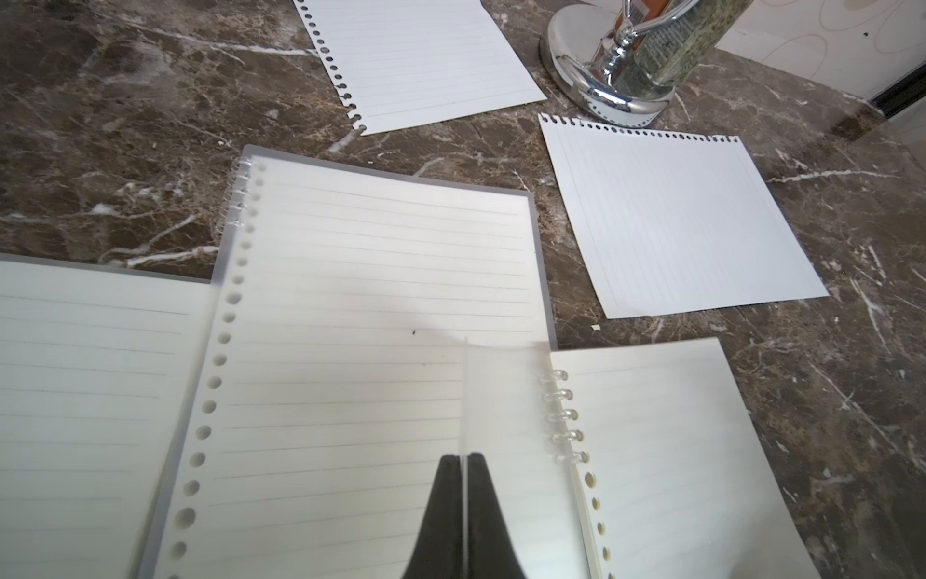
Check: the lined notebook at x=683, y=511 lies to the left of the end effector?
No.
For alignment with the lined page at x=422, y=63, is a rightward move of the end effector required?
No.
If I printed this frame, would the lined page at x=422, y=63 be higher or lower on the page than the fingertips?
In the frame, the lined page at x=422, y=63 appears higher than the fingertips.
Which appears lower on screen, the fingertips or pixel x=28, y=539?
Pixel x=28, y=539 is lower in the picture.
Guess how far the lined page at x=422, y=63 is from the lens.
It's roughly 10.8 inches from the lens.
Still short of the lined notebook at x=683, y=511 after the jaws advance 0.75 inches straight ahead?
Yes.
